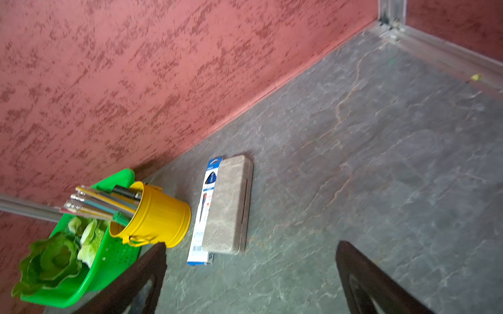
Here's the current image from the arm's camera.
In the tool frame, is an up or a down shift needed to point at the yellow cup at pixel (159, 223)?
Go down.

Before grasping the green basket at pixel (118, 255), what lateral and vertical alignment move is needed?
Translate 0.280 metres left and 0.261 metres down.

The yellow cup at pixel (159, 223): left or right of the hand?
My answer: left.

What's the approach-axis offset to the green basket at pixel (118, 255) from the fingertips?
Looks like 0.180 metres.

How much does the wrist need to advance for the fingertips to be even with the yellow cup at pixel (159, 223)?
The yellow cup at pixel (159, 223): 0.178 metres.

